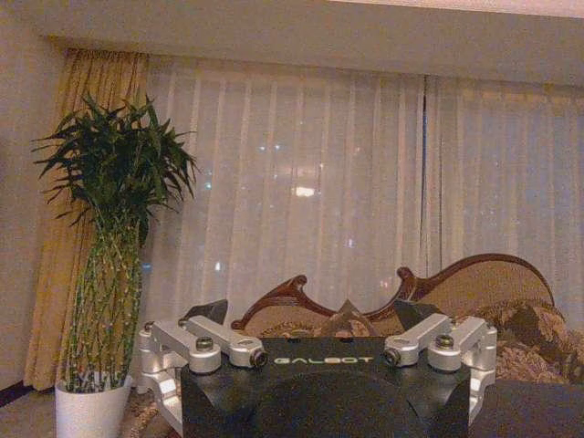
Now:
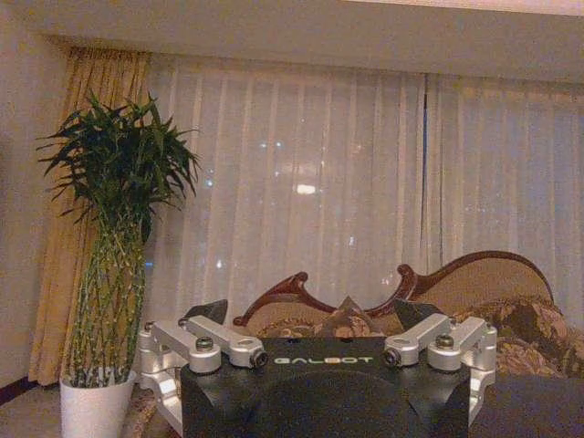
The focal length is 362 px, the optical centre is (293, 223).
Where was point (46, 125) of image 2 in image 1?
[43, 126]
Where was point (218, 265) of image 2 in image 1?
[217, 268]
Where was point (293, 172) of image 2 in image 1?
[292, 174]
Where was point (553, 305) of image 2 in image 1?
[554, 308]
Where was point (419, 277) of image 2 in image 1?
[419, 280]
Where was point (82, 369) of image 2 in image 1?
[78, 373]
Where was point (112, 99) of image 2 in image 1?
[110, 100]
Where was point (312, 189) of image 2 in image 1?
[311, 191]
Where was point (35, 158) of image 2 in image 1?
[31, 160]
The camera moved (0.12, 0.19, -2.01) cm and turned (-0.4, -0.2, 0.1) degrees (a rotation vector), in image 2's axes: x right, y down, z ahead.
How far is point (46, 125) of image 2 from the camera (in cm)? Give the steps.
Same point in image 1: (43, 126)
Lens distortion: small
With the camera's turn undone = (43, 126) rotated by (0.4, 0.2, -0.1) degrees = (44, 124)
Parallax in x = 44 - 46 = -2 px, too small to triangulate
Depth ~ 241.5 cm
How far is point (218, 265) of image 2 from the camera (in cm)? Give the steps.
Same point in image 1: (217, 268)
Lens distortion: small
With the camera's turn undone = (217, 268) rotated by (0.4, 0.2, -0.1) degrees = (218, 266)
Parallax in y = 266 - 265 = 1 px, too small to triangulate
Depth ~ 258.0 cm
